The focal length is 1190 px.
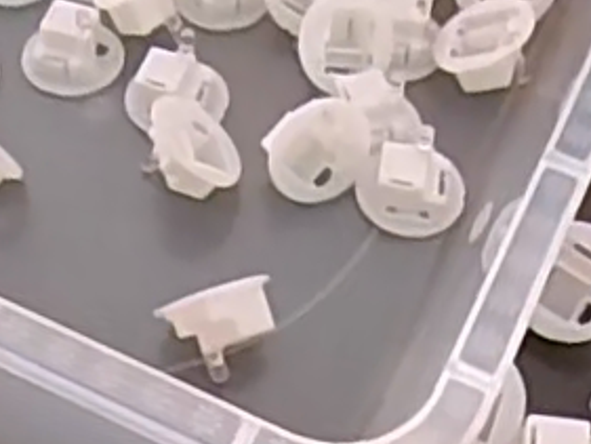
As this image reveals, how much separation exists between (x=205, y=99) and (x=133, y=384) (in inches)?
8.68

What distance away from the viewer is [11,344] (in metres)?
0.174

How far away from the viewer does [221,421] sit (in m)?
0.168

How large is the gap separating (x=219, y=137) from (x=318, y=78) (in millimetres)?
38

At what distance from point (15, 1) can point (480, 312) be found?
0.279 m

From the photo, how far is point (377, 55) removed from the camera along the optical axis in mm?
393

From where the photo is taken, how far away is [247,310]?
321 mm

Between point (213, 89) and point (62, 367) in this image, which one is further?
point (213, 89)

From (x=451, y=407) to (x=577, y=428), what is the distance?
0.466 ft

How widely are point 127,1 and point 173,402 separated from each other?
24.6 centimetres

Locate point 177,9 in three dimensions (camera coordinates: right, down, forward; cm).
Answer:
(-4.0, -7.1, 40.5)

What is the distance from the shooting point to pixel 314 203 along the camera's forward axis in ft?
1.213

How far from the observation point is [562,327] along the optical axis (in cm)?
33.8

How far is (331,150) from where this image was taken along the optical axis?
365 mm

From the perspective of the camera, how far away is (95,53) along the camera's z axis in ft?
1.294

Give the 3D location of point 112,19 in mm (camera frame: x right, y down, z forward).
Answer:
(-61, -67, 400)

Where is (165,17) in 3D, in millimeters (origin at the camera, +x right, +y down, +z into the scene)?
(-43, -67, 398)

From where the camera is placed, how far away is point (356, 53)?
0.401m

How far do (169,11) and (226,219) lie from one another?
0.075 metres
